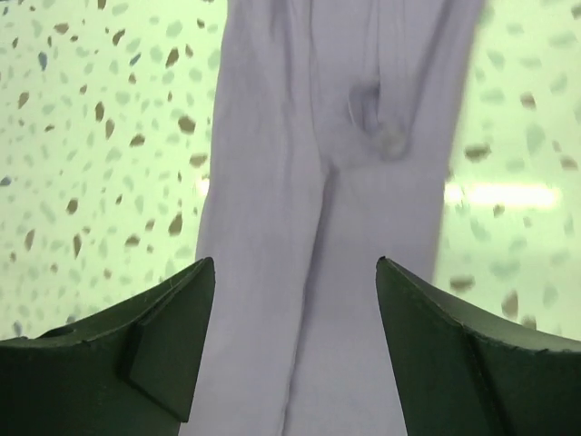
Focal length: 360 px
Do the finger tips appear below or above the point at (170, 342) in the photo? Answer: The finger tips appear above the point at (170, 342) in the photo.
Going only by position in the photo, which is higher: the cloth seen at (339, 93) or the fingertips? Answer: In the photo, the cloth seen at (339, 93) appears higher than the fingertips.
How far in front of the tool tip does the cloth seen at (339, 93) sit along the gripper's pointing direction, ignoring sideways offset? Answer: Along the tool axis, the cloth sits beyond the tool tip by 8.2 inches.
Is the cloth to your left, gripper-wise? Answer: no
